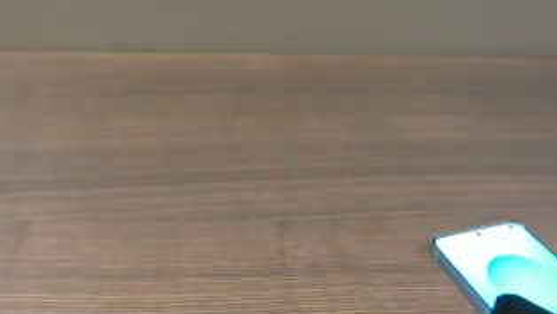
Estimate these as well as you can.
foreground pick, the spot at [172, 117] vs the spot at [478, 55] = the spot at [172, 117]
the spot at [174, 165] to the spot at [62, 236] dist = 10.8 centimetres
the spot at [174, 165]/the spot at [403, 126] closer to camera = the spot at [174, 165]
true distance the spot at [403, 224] to the spot at [247, 249] = 11.2 centimetres
the spot at [62, 236] distance from lens = 36.0 centimetres
depth at the spot at [247, 249] = 37.0 centimetres
